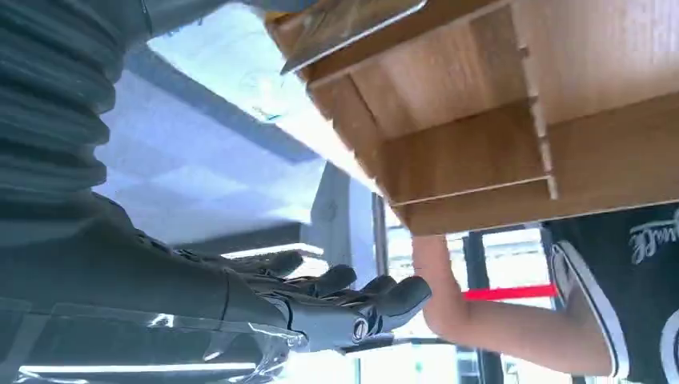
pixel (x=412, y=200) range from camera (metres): 0.23
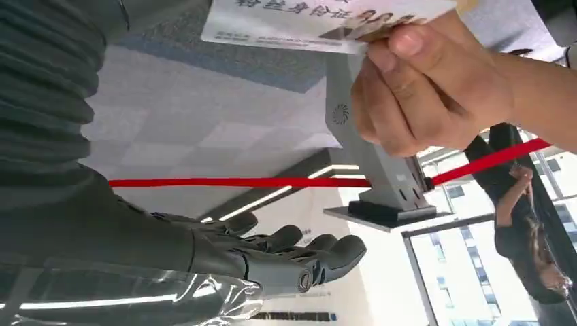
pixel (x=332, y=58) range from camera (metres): 1.41
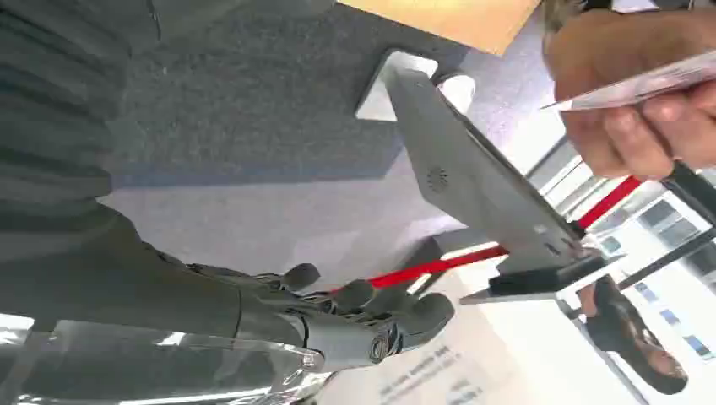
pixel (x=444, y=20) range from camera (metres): 0.44
